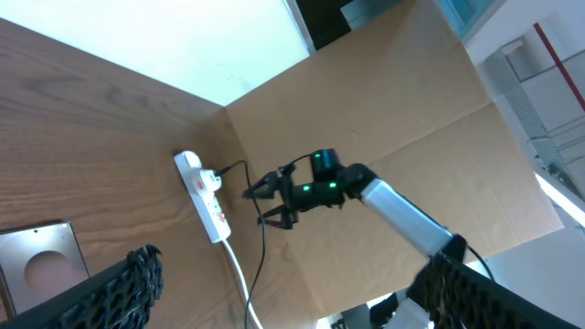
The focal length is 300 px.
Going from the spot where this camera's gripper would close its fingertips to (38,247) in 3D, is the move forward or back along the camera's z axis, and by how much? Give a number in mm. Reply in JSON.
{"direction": "forward", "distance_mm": 218}

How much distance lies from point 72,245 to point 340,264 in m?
0.806

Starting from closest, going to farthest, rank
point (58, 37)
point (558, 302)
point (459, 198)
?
point (58, 37), point (459, 198), point (558, 302)

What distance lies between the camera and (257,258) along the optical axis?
790mm

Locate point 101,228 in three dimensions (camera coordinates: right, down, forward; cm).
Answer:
(-26.3, 8.8, 40.3)

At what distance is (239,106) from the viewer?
106.9 cm

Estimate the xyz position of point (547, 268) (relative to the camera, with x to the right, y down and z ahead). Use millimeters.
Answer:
(2368, 969, 2741)

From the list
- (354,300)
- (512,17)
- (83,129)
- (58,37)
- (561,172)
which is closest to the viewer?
(83,129)

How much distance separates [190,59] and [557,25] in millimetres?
2872

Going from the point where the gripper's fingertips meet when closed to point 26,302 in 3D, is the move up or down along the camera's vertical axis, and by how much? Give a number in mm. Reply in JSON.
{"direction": "down", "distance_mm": 99}

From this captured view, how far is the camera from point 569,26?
2.202 m

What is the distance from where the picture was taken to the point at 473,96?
872mm

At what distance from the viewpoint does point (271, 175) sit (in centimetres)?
64.5

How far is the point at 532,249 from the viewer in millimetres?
2773

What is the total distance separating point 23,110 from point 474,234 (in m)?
1.063

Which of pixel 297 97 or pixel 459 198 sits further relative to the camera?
pixel 297 97

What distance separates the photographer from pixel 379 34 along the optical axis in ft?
3.041

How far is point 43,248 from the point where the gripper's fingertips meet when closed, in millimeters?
354

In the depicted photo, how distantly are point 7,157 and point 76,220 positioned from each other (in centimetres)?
10.1

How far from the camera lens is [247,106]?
41.74 inches

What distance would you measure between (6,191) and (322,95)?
820 mm

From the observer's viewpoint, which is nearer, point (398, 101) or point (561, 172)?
point (398, 101)

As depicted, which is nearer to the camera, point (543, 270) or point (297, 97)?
point (297, 97)

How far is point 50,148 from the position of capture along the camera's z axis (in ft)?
1.273

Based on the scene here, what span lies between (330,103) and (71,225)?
30.71 inches

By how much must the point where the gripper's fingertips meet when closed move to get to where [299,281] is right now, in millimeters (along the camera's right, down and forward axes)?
(17, 353, 881)

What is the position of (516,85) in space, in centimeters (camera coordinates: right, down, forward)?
(201.2, -71.5, 265.5)
